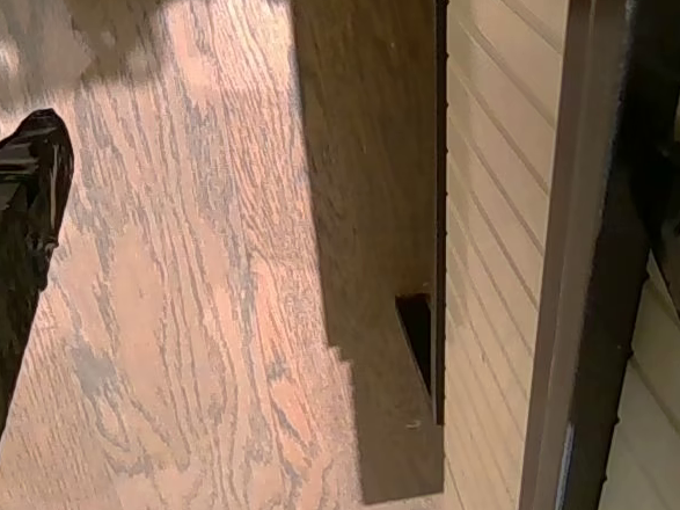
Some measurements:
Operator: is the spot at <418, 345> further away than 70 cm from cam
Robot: no
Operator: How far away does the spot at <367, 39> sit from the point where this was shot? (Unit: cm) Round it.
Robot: 40 cm
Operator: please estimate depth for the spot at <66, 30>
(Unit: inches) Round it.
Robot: 14 in
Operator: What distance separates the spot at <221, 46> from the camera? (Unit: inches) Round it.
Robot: 15 in
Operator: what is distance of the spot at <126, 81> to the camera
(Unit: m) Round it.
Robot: 0.39 m
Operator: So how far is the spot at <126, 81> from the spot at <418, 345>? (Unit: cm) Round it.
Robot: 25 cm
